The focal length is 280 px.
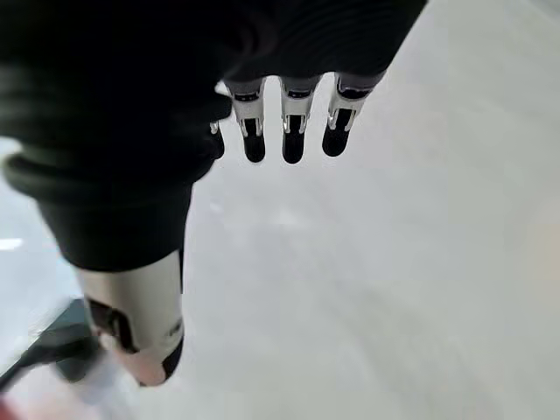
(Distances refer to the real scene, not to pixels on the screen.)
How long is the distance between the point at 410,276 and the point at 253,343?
203mm

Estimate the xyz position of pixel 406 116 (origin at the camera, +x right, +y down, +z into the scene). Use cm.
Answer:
(18.7, -14.1, 36.9)

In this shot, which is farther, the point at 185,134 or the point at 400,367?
the point at 400,367

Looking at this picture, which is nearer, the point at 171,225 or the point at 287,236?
the point at 171,225

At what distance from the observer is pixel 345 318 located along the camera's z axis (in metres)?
0.324

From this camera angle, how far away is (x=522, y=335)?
0.323m

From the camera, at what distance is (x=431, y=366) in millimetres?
315

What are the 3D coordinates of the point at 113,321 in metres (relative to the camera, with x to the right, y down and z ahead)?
(-0.040, 0.026, 0.074)

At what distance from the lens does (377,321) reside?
324mm

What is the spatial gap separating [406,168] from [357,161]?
0.208 ft

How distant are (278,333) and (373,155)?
0.826ft

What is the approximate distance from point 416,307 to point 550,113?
33.3cm

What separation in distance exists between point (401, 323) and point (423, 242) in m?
0.101

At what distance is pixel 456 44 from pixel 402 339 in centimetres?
40.5

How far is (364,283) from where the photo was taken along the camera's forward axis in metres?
0.331

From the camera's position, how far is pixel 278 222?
34.2 centimetres

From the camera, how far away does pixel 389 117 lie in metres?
0.369

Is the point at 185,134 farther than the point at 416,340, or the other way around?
the point at 416,340

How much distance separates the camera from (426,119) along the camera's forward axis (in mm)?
369

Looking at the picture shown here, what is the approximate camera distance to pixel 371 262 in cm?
33.6

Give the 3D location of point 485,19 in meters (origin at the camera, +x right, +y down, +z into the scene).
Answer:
(0.317, -0.293, 0.394)
